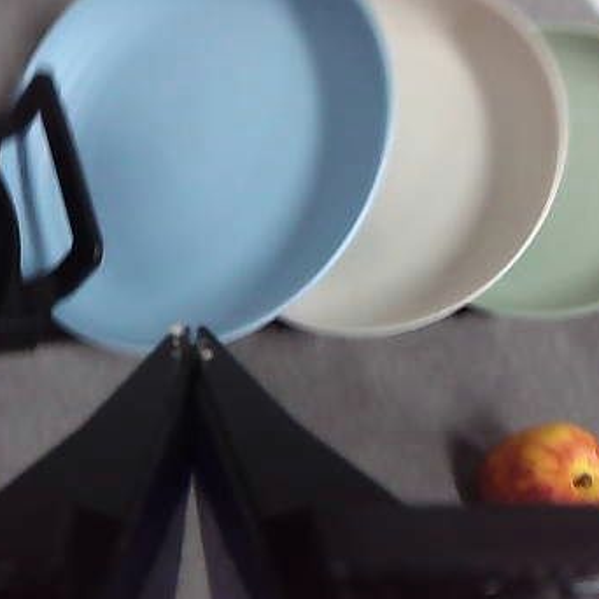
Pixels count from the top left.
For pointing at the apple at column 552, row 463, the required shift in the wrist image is down.
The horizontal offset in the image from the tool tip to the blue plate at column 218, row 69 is 1.4 cm right.
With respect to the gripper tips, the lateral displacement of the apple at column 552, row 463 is 18.8 cm right.
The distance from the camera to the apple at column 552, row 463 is 41.4 cm.
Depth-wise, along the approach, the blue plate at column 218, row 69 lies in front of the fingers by 26.9 cm.
